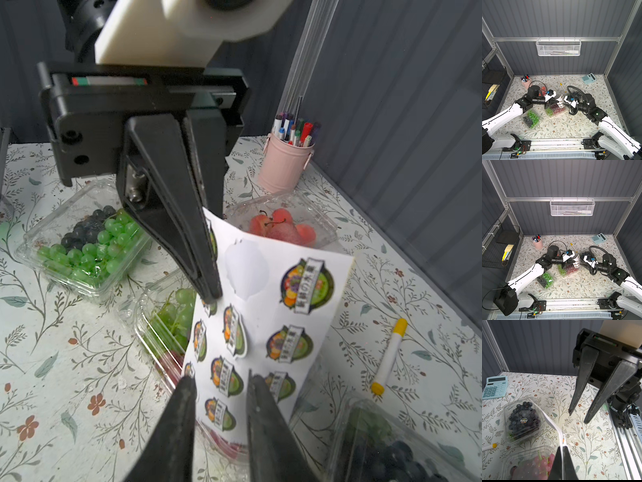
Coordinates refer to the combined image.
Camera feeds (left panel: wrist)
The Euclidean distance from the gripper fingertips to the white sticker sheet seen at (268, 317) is 28 mm.
